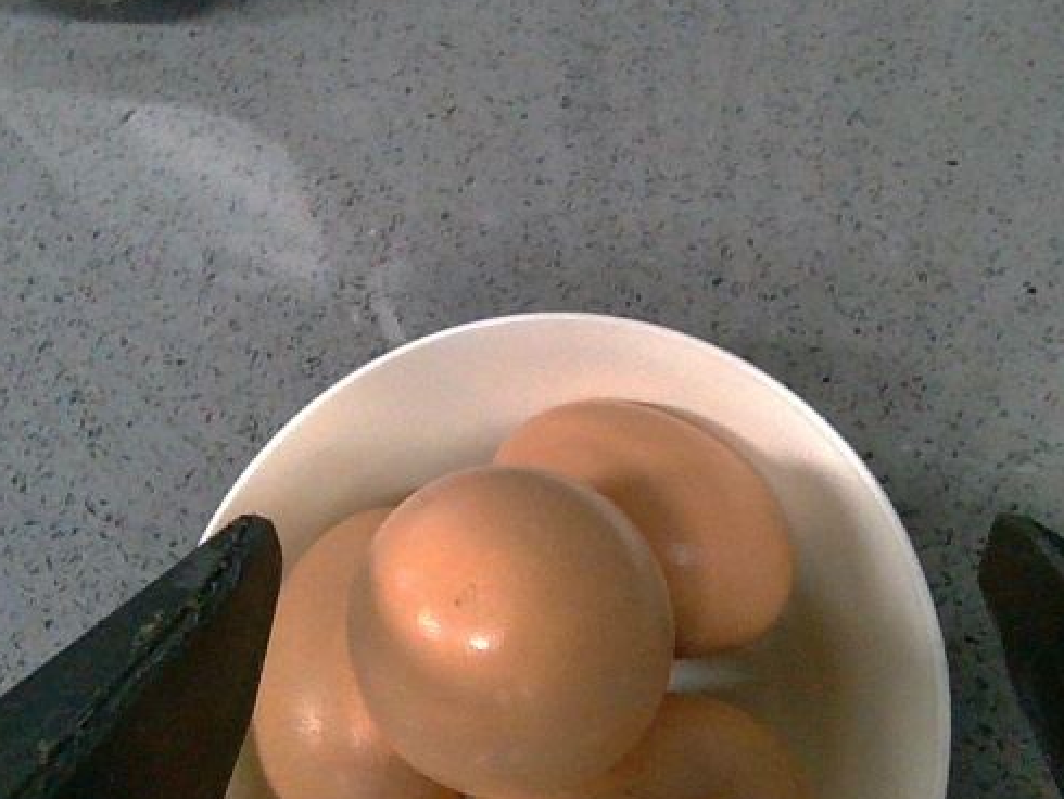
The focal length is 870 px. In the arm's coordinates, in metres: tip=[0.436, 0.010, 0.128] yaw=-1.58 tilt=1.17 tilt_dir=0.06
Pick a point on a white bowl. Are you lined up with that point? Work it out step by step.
White bowl: pixel (889, 704)
Where the gripper would land if lowered vertically: (615, 541)
Error right in the image ≈ 0.035 m
Error up in the image ≈ -0.010 m
Image right, in the arm's axes = (cos(yaw), sin(yaw)) = (cos(-1.58), sin(-1.58)) = (-0.009, -1.000)
Image up, in the arm's axes = (-sin(yaw), cos(yaw)) = (1.000, -0.009)
Move = error right · image right + error up · image up = 0.035 · (-0.009, -1.000) + (-0.010) · (1.000, -0.009) = (-0.010, -0.035) m
New position = tip + move = (0.436, 0.010) + (-0.010, -0.035) = (0.426, -0.025) m
Length of the move = √((-0.010)² + (-0.035)²) = 0.036 m
Lined up (within 0.02 m)? 0.036 ≥ 0.02, so no
